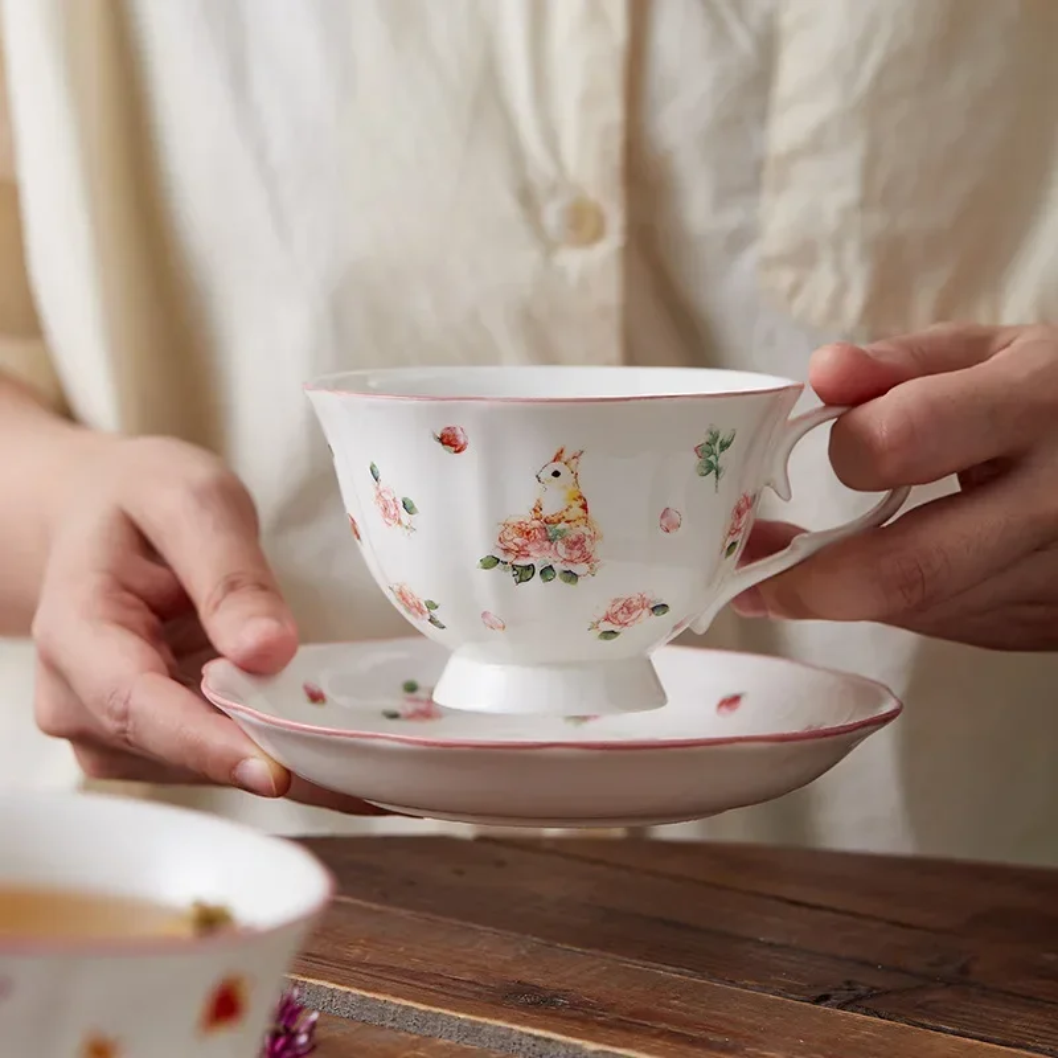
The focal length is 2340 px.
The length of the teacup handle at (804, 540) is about 0.058 m.
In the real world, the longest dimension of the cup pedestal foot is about 0.049 m.
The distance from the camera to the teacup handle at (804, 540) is 0.503 m.
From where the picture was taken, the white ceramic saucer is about 0.439 m away.
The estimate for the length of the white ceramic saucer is 0.133 m.
